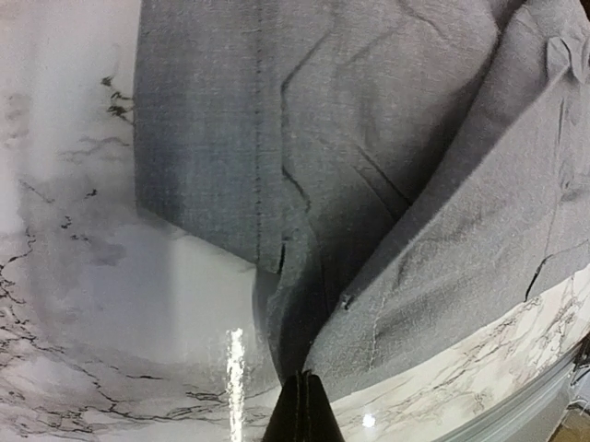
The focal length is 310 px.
Pixel [442, 135] from pixel [160, 208], distance? I need it in m.
approximately 0.119 m
Pixel [185, 200] from pixel [526, 293], distance? I need it in m.
approximately 0.233 m
Pixel [162, 75] from pixel [472, 122], distance? I need it in m.
approximately 0.134 m
